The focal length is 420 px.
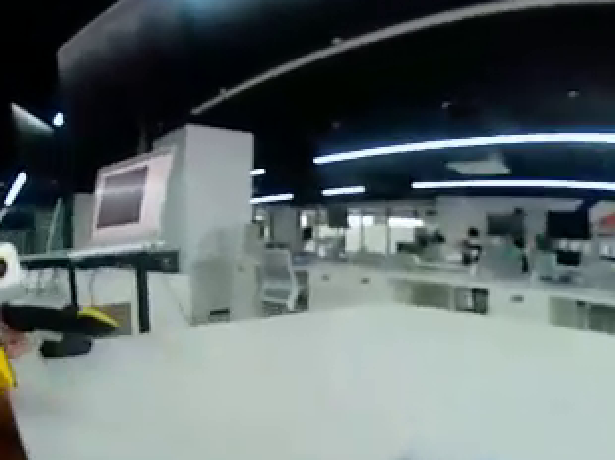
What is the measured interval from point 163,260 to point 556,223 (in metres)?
4.914

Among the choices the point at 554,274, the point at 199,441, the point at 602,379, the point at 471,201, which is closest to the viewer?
the point at 199,441

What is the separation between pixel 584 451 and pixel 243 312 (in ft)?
13.171

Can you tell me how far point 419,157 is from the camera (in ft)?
17.634

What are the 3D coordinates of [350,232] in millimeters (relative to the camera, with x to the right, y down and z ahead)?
(529, 30, 5197)

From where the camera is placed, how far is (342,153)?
5.498 metres

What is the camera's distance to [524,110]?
3.866 metres

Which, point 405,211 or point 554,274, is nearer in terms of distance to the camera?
point 554,274

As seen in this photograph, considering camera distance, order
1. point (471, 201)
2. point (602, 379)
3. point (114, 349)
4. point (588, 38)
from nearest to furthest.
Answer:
1. point (602, 379)
2. point (114, 349)
3. point (588, 38)
4. point (471, 201)

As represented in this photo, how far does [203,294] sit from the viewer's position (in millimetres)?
4799

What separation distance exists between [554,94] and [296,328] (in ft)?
12.487

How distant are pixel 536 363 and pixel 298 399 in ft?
1.428

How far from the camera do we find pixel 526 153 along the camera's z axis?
4874 millimetres

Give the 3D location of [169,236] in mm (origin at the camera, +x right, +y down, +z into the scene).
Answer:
(-1715, 46, 5036)

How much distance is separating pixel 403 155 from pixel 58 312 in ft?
17.449

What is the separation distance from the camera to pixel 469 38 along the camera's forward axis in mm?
2928

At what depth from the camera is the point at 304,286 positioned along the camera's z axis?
3.728 m

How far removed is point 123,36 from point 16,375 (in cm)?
86.1

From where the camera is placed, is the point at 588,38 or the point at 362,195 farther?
the point at 362,195

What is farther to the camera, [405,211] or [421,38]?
[405,211]

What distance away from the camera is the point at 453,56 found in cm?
325.8

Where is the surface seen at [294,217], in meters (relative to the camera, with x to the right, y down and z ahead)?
(-0.163, -0.168, 5.345)

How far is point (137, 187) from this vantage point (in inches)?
40.44
